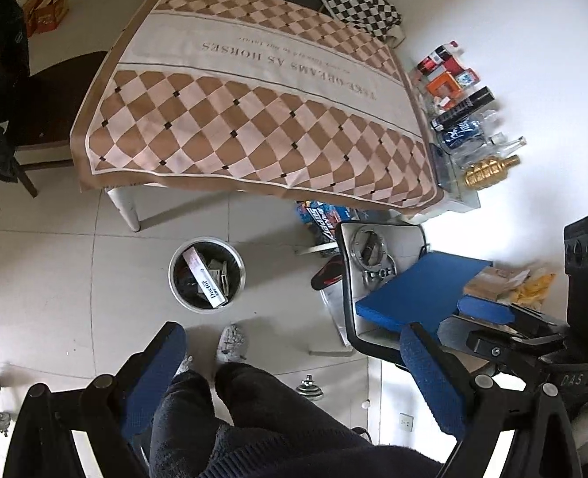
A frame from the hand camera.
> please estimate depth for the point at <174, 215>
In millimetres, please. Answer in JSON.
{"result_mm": 1094}
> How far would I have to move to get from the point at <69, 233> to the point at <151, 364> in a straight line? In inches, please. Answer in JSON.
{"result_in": 48.0}
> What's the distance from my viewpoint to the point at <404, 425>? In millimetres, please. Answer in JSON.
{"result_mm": 1052}
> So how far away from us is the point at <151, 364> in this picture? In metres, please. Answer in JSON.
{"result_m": 0.075}
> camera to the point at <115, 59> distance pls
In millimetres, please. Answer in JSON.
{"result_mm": 383}
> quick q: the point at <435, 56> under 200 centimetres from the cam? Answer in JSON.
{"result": true}
